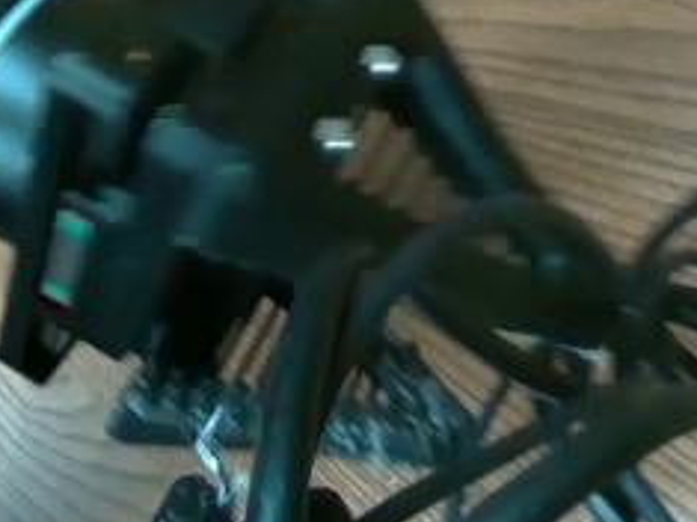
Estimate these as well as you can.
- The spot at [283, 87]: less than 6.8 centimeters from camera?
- no
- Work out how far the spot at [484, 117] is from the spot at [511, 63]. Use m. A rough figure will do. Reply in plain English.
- A straight line from the spot at [484, 117] to the spot at [511, 63] would be 0.24 meters long.
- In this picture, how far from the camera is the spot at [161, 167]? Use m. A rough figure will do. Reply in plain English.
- From where the picture was taken, the spot at [161, 167] is about 0.15 meters away.
